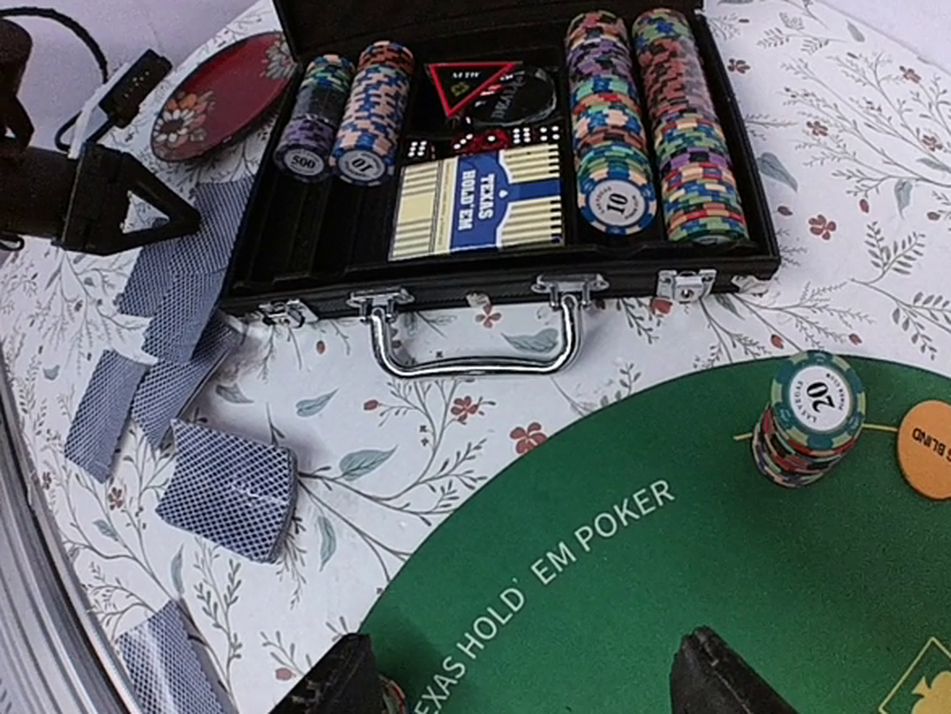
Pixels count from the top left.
gripper translation to the black case at (312, 243) (inches) = left by 5, up by 1 and forward by 10
TCP lateral offset to the orange button at (934, 437) (inches) = right by 8
forward gap from fingertips along the gripper's pointing direction to the orange button at (934, 437) (inches) = 5
